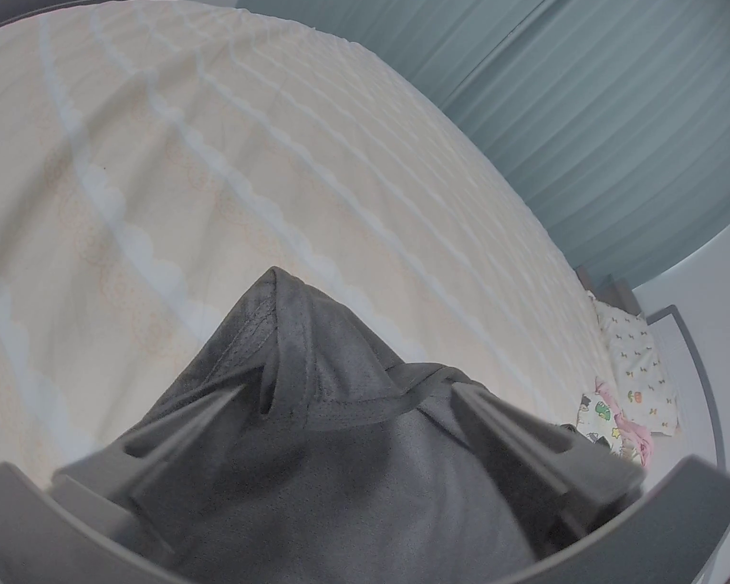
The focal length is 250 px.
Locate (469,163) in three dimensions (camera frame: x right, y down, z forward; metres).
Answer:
(0.287, -0.339, 0.587)

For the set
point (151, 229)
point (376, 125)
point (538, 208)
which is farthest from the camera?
point (538, 208)

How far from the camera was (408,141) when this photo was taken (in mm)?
371

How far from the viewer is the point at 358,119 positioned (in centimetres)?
29.7

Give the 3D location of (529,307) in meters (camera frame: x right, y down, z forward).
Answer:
(0.264, 0.029, 0.360)

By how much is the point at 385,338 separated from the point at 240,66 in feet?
1.120

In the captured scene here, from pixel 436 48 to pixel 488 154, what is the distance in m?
0.625

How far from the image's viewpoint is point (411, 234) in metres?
0.236

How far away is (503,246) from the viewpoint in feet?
1.333

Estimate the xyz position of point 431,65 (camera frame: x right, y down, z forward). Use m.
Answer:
(0.365, -1.142, 0.943)

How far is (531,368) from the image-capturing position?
279 mm

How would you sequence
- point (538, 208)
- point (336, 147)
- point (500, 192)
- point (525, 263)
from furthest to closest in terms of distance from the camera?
point (538, 208) → point (500, 192) → point (525, 263) → point (336, 147)

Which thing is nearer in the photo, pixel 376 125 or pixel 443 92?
pixel 376 125

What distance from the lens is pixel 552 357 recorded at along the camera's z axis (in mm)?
345

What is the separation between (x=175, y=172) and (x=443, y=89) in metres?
1.400

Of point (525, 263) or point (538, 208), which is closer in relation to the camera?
point (525, 263)

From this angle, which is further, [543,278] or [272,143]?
[543,278]

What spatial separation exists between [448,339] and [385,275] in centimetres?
7.5

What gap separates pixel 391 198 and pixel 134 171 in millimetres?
220

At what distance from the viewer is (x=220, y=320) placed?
107 millimetres

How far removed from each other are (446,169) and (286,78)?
31.5 centimetres

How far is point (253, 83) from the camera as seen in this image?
20.2 cm

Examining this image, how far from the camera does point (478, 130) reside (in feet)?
3.544
